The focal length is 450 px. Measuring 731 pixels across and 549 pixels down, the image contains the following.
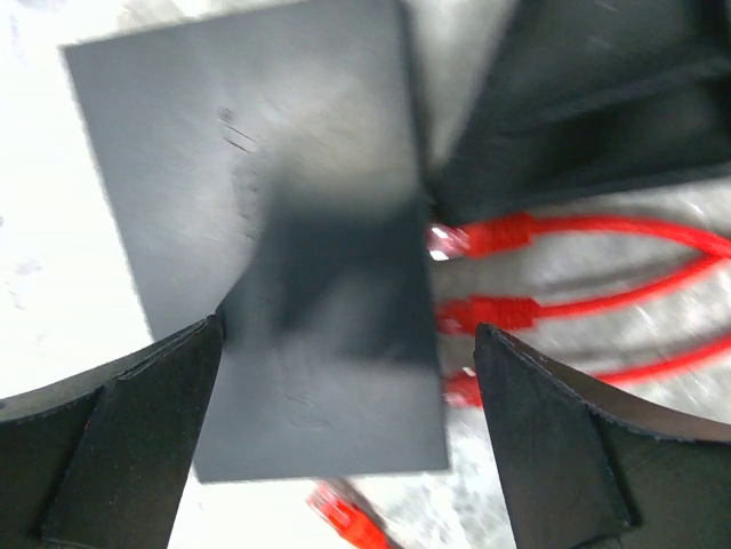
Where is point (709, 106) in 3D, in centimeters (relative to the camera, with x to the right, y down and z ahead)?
(7.3, -3.6, 9.4)

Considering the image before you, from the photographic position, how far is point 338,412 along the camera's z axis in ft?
0.520

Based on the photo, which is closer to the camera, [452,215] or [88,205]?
[452,215]

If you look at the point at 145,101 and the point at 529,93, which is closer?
the point at 529,93

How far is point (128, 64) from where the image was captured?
12.7 cm

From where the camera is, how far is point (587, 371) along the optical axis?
17.4 centimetres

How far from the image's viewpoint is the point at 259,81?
0.126 meters

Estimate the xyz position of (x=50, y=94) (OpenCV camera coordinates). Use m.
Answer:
(-0.111, -0.065, 0.157)

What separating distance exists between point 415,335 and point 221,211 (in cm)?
7.3

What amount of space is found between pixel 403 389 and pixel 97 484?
95mm

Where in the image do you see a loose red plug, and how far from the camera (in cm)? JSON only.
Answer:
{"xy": [343, 514], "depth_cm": 19.3}

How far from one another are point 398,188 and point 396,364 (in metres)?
0.058

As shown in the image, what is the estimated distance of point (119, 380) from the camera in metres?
0.091

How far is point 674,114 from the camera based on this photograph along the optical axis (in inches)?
3.80

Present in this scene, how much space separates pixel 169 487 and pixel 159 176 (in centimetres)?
8.9

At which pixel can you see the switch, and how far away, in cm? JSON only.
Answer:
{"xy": [286, 196], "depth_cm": 13.5}

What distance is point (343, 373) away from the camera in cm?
15.3

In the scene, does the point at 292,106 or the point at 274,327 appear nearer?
the point at 292,106

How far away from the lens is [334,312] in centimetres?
14.6
